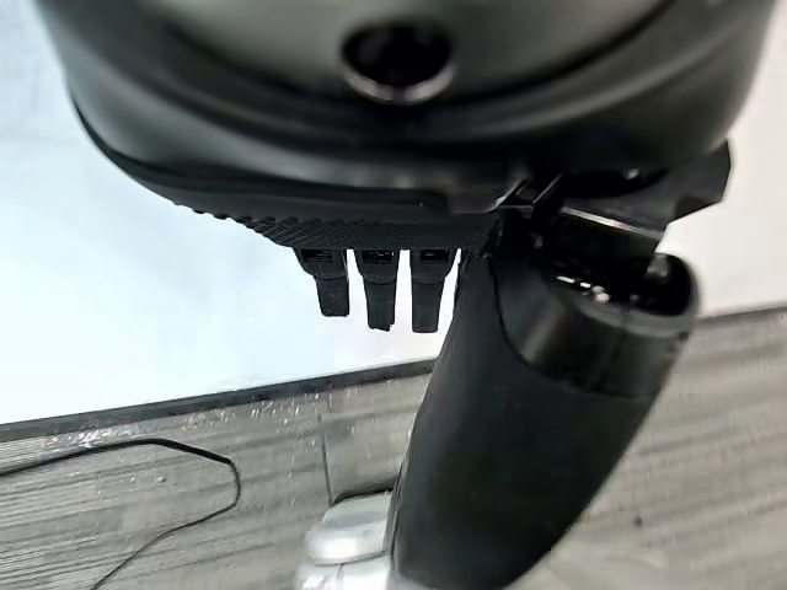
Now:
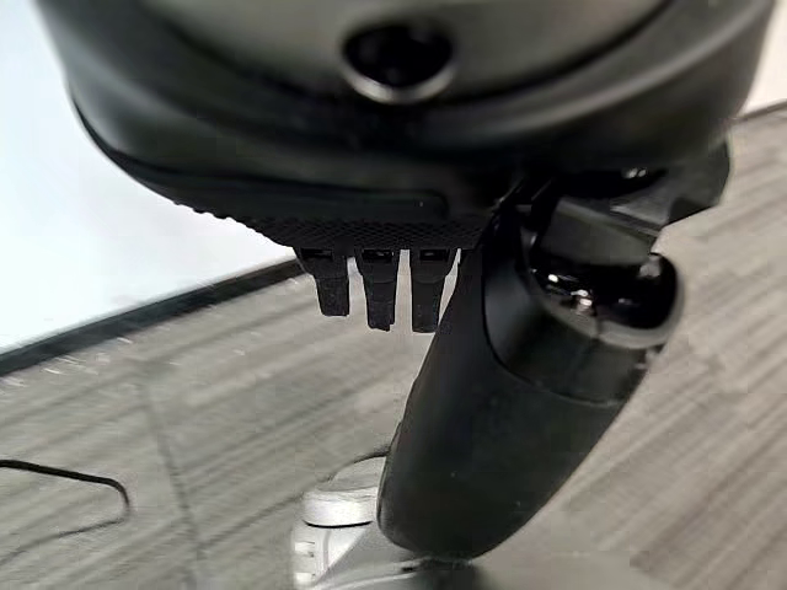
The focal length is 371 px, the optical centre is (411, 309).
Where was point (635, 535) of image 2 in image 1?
out of view
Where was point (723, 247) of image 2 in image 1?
out of view
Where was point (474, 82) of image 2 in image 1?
on the gripper
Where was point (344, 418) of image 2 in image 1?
hidden
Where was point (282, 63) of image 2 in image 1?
on the gripper
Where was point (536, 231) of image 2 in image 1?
on the gripper
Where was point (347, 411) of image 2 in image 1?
hidden
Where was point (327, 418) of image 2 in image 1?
hidden
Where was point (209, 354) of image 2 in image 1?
[374, 427]
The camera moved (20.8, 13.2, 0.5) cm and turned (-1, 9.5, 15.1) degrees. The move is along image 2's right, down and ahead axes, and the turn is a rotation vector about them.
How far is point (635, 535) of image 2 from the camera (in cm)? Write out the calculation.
In image 1: out of view, so can't triangulate
Estimated depth ≈ 60.6 cm
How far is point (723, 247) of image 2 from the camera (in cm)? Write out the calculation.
In image 1: out of view, so can't triangulate
Estimated depth ≈ 92.2 cm
